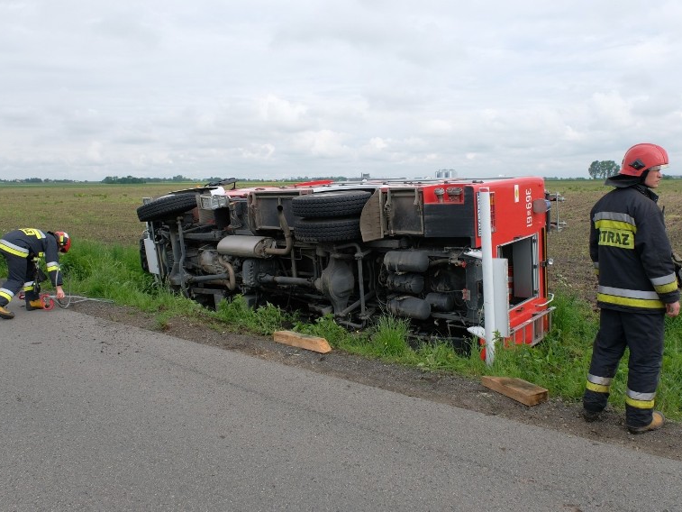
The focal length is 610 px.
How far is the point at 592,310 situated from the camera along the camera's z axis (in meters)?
7.94

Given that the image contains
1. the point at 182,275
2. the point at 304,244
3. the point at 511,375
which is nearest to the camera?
the point at 511,375

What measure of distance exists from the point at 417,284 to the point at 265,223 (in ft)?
7.52

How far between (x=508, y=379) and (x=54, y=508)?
3.12m

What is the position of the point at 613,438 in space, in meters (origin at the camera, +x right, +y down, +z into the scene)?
(1.67, 1.12, 3.73)

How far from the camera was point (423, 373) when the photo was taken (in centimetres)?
500

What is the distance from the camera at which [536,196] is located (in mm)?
6734

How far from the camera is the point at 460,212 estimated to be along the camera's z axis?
5.74 meters

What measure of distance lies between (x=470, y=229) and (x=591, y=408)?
7.11ft

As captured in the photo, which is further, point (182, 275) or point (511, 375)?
point (182, 275)

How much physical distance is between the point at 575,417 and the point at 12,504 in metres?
3.40

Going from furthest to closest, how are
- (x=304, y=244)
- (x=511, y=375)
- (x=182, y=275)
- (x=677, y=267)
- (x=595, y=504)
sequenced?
(x=182, y=275) > (x=304, y=244) > (x=511, y=375) > (x=677, y=267) > (x=595, y=504)

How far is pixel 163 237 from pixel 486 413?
6.49 meters

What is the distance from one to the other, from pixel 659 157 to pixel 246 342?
4034 mm

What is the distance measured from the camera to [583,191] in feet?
180

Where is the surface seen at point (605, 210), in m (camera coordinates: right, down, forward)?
(1.76, -0.30, 4.04)

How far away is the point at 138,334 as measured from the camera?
6.47 m

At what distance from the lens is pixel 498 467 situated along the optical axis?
334 cm

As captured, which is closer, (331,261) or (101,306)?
(331,261)

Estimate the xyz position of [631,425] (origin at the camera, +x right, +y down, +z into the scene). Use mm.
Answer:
(1820, 1060, 3816)

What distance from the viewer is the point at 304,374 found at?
502cm

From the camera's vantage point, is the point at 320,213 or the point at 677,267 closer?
the point at 677,267

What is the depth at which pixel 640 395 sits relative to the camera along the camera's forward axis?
150 inches
